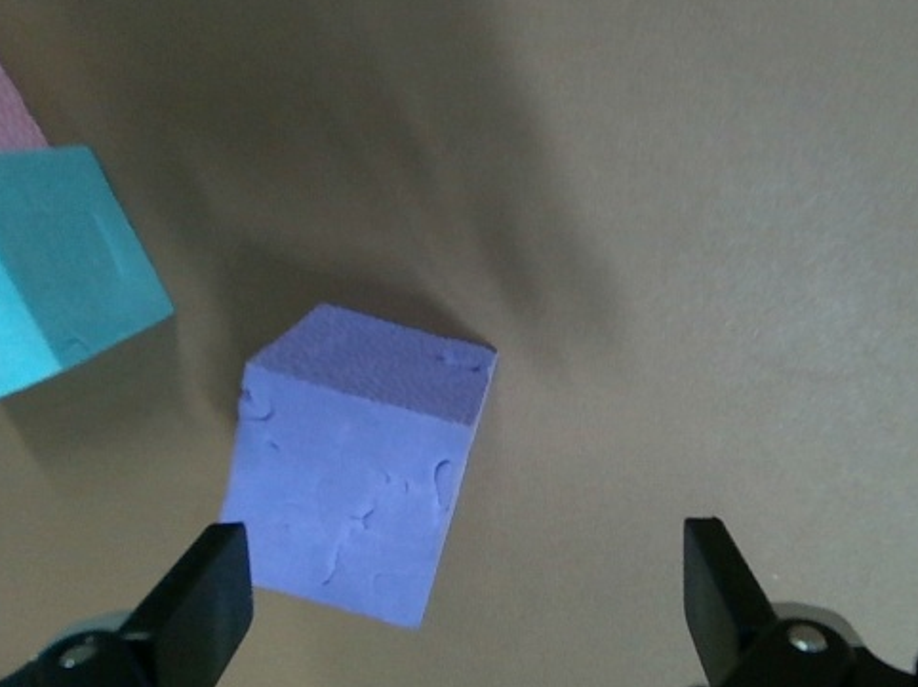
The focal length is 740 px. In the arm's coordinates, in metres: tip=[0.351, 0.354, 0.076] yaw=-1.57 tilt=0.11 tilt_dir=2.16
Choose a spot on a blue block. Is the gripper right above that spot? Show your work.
Blue block: pixel (27, 271)
Going straight down, the gripper lands at: (504, 401)
Offset right in the picture: about -0.121 m
Offset up in the picture: about 0.053 m
Picture right, in the arm's axes = (cos(yaw), sin(yaw)) = (cos(-1.57), sin(-1.57)) = (0.001, -1.000)
Picture up, in the arm's axes = (-sin(yaw), cos(yaw)) = (1.000, 0.001)
Move = offset right * picture right + offset up * picture up = -0.121 * (0.001, -1.000) + 0.053 * (1.000, 0.001) = (0.053, 0.121) m
New position = tip + move = (0.351, 0.354) + (0.053, 0.121) = (0.404, 0.475) m
Distance to move = sqrt(0.053^2 + 0.121^2) = 0.132 m
Lined up (within 0.02 m)? 0.132 >= 0.02, so no
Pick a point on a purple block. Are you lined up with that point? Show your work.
Purple block: pixel (362, 408)
Going straight down, the gripper lands at: (504, 401)
Offset right in the picture: about -0.030 m
Offset up in the picture: about 0.020 m
Picture right, in the arm's axes = (cos(yaw), sin(yaw)) = (cos(-1.57), sin(-1.57)) = (0.001, -1.000)
Picture up, in the arm's axes = (-sin(yaw), cos(yaw)) = (1.000, 0.001)
Move = offset right * picture right + offset up * picture up = -0.030 * (0.001, -1.000) + 0.020 * (1.000, 0.001) = (0.020, 0.030) m
New position = tip + move = (0.351, 0.354) + (0.020, 0.030) = (0.371, 0.384) m
Distance to move = sqrt(0.020^2 + 0.030^2) = 0.036 m
Lined up (within 0.02 m)? 0.036 >= 0.02, so no
